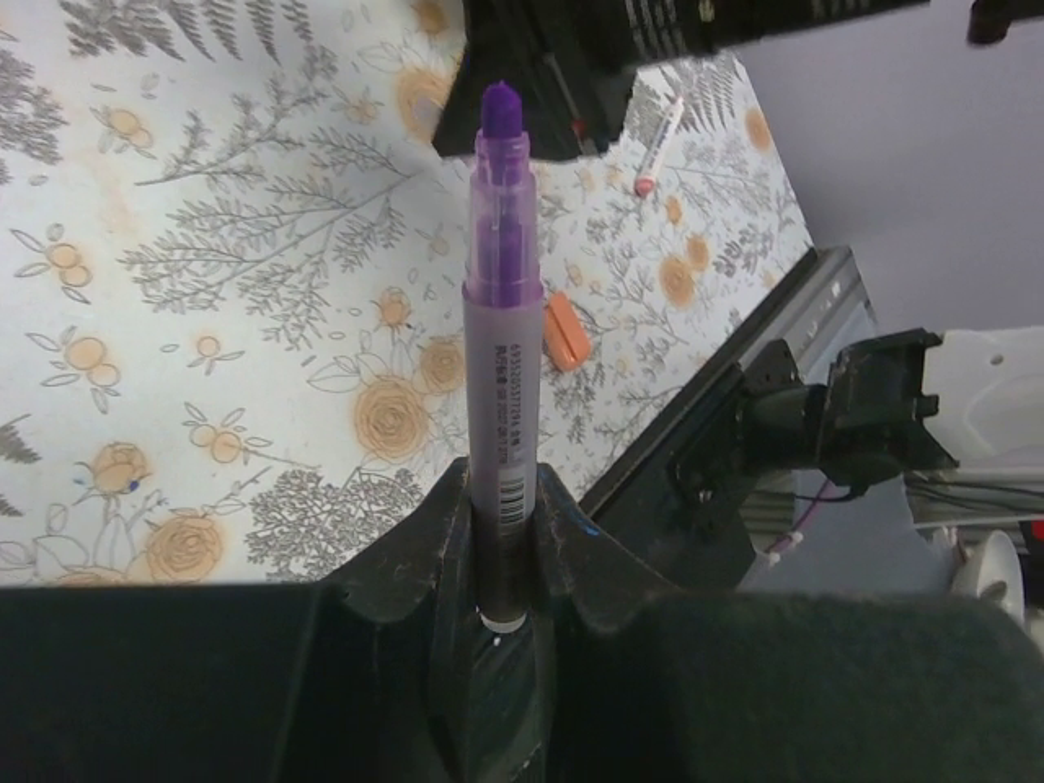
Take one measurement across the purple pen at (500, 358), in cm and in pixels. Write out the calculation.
Real size: about 1.0 cm
Edges: (467, 358), (539, 358)
Size in pixels = 539 - 467 = 72 px
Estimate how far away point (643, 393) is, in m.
0.43
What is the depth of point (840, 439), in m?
0.40
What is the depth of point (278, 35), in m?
0.30
